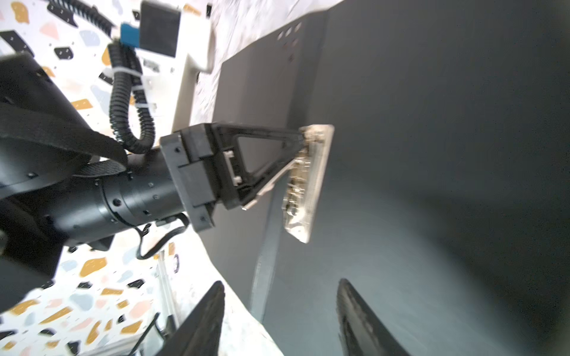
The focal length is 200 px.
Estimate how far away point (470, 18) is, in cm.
10.8
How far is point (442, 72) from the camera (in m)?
0.115
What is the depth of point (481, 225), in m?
0.097
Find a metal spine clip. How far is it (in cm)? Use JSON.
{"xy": [308, 181], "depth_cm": 18.1}
